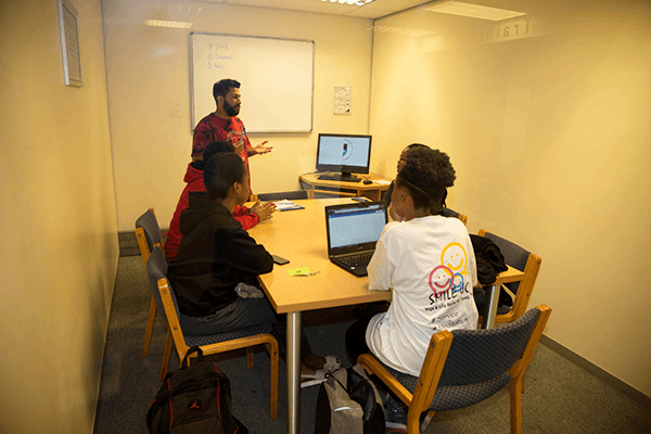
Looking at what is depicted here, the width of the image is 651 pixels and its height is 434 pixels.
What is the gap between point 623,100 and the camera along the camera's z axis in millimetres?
2365

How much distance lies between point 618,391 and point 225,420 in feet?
7.78

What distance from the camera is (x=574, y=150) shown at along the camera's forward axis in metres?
2.65

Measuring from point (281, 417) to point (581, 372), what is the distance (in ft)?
6.38

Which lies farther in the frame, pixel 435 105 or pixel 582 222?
pixel 435 105

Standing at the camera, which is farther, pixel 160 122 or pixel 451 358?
pixel 160 122

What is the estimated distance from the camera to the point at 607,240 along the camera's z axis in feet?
8.20

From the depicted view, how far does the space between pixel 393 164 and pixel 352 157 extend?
0.58 metres

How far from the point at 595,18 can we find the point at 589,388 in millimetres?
2234

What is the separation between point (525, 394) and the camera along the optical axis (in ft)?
7.79

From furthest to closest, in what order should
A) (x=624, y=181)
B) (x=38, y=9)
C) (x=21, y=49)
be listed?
1. (x=624, y=181)
2. (x=38, y=9)
3. (x=21, y=49)

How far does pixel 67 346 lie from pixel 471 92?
3337 millimetres

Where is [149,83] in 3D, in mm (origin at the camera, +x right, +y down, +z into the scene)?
(-1737, -1320, 4023)

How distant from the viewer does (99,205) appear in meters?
2.89

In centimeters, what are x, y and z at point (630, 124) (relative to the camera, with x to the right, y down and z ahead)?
(175, -53, 234)

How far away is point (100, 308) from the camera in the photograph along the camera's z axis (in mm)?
2518

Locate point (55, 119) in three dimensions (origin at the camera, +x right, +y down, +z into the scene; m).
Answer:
(-1.13, -0.41, 1.71)

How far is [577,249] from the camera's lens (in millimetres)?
2668

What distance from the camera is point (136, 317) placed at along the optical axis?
3.07 m

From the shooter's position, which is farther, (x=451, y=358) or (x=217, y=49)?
(x=217, y=49)

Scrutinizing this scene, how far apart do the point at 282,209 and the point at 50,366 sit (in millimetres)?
1940

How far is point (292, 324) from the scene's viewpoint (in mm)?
1698

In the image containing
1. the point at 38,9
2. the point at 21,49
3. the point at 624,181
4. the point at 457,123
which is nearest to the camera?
the point at 21,49
